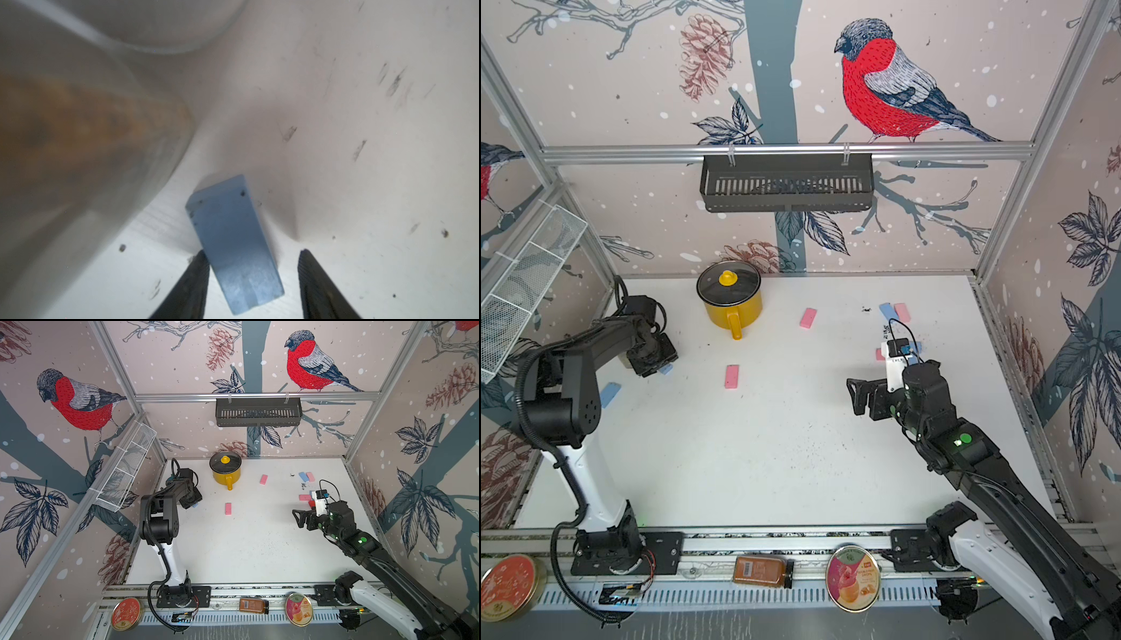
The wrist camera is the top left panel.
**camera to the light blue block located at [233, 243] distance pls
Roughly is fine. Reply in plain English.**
Somewhere near 84 mm.

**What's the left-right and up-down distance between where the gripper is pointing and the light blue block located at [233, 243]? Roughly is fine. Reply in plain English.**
Slide 9 mm left and 16 mm up.

